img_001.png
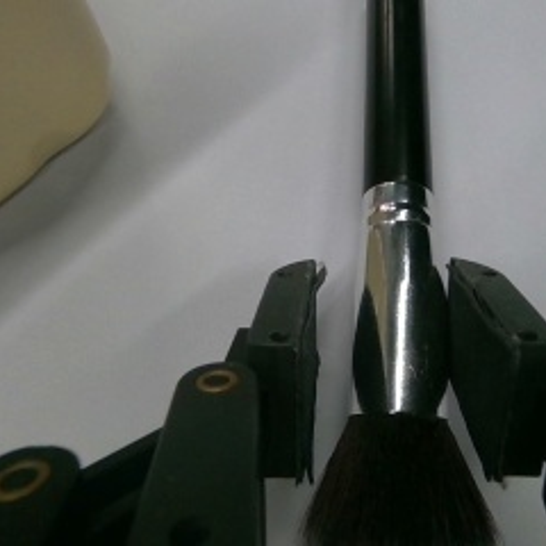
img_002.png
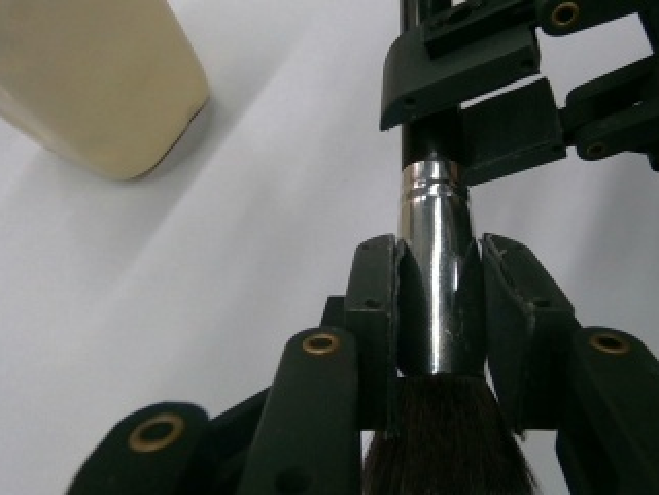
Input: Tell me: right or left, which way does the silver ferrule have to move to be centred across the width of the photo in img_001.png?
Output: Left
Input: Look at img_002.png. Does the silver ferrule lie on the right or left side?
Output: Right
